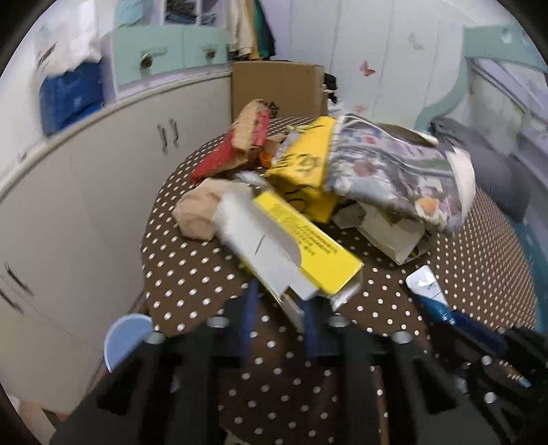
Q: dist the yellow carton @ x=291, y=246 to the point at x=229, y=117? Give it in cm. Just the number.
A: 118
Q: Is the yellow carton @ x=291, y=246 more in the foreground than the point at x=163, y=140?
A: yes
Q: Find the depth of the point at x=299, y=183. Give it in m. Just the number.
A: 0.13
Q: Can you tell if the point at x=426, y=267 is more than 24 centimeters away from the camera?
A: no
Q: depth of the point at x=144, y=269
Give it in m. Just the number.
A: 0.13
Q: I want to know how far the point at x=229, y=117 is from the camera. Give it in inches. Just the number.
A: 42
